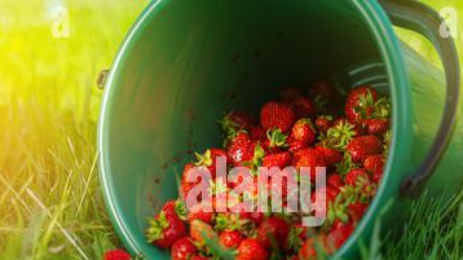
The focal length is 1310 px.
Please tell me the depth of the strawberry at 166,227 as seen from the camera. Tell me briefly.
The strawberry at 166,227 is at a depth of 41.7 inches.
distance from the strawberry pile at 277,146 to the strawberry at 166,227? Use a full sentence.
The vector from the strawberry pile at 277,146 to the strawberry at 166,227 has a length of 4.8 inches.
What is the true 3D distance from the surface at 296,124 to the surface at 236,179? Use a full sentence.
A string stretched from the surface at 296,124 to the surface at 236,179 would measure 3.1 inches.
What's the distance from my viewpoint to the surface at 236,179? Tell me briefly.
The surface at 236,179 sits 42.2 inches from the camera.
